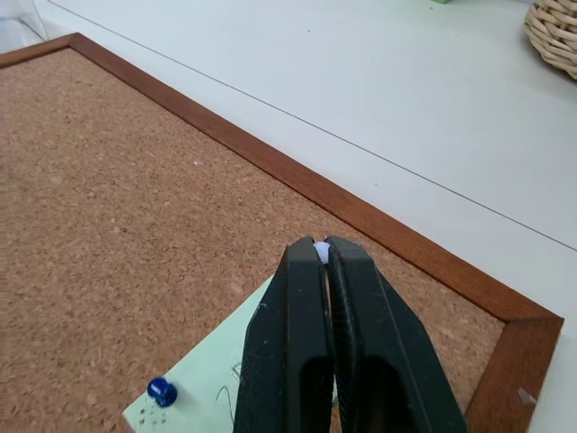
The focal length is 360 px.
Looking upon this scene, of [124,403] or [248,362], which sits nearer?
[248,362]

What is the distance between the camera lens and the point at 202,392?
0.125 m

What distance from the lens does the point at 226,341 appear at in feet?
0.449

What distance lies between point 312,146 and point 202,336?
0.459 ft

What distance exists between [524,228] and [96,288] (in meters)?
0.216

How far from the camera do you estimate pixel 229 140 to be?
0.705 ft

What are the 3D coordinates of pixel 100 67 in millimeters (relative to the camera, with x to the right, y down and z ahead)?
(-140, -114, 268)

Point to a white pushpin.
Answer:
(322, 253)

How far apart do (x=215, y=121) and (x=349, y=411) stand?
0.641 ft

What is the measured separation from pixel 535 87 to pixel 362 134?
17.1 cm

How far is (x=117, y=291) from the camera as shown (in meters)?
0.148

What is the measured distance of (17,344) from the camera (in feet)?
0.434

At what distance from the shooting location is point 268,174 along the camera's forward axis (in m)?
0.200

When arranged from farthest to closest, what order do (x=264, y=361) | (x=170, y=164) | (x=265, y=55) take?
(x=265, y=55), (x=170, y=164), (x=264, y=361)

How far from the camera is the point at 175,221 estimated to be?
0.174 metres

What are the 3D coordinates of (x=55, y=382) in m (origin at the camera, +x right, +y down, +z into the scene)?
(-0.081, 0.059, 0.124)

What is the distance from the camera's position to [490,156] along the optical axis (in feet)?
0.761

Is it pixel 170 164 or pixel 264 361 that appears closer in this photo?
pixel 264 361
